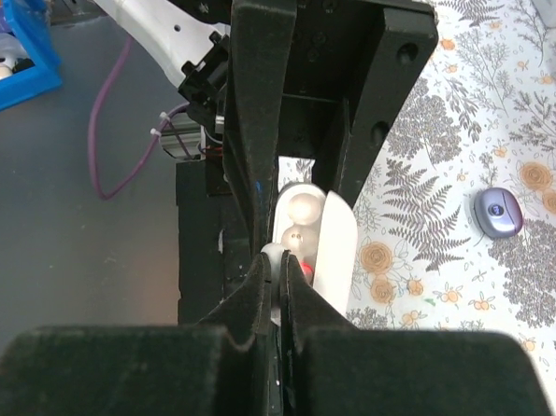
Prompt: Depth of point x=446, y=153 from the viewer (cm)?
Response: 49.0 cm

Prompt: Depth of the open case at x=299, y=219 from the viewer (cm)?
Response: 15.8 cm

Prompt: Depth of the earbud at x=275, y=258 from the viewer (cm)?
Response: 13.7 cm

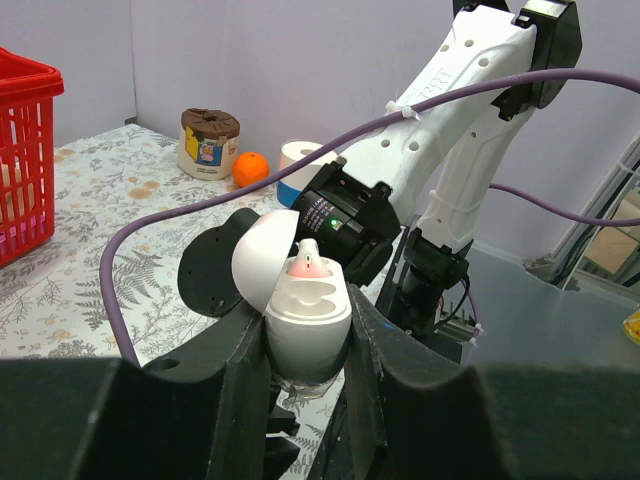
Prompt: Depth of the case at x=300, y=310 from the viewer (cm)?
Response: 11.4 cm

Prompt: Depth of the pink-tipped bud at x=305, y=264 from the viewer (cm)?
Response: 12.8 cm

Prompt: Depth of point x=337, y=364 from the viewer (cm)?
Response: 11.9 cm

